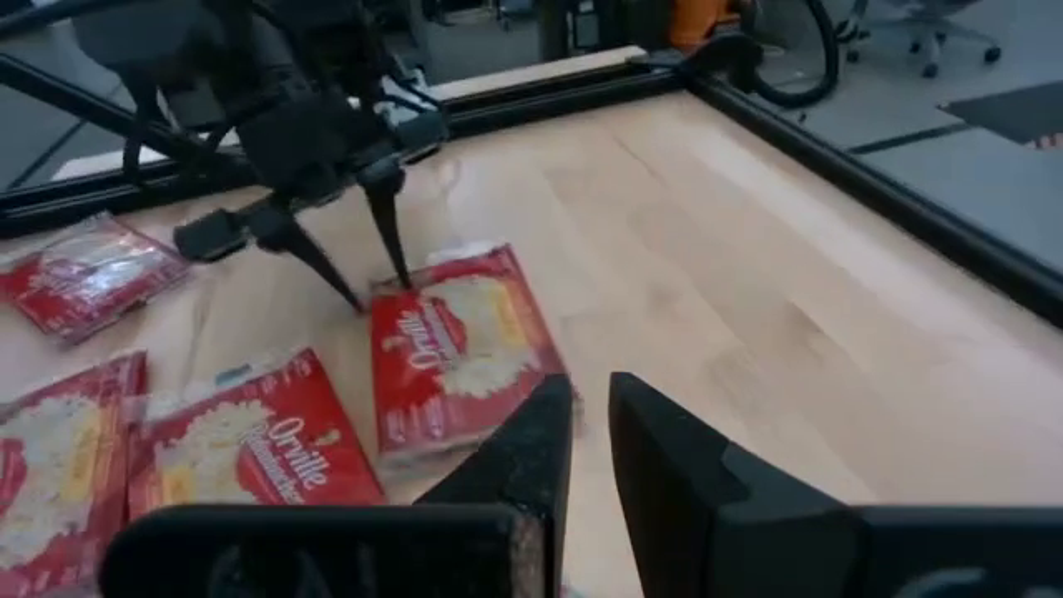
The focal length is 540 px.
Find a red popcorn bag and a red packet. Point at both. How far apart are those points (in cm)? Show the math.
Red popcorn bag: pixel (93, 273), depth ≈ 41.8 cm
Red packet: pixel (256, 446), depth ≈ 27.4 cm
Difference across the image ≈ 22.6 cm
Depth difference = 41.8 − 27.4 = 14.4 cm
Distance = √(difference across the image² + depth difference²) = √(22.6² + 14.4²) = 26.8 cm
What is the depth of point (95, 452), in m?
0.28
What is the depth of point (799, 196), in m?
0.42
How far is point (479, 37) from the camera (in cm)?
341.3
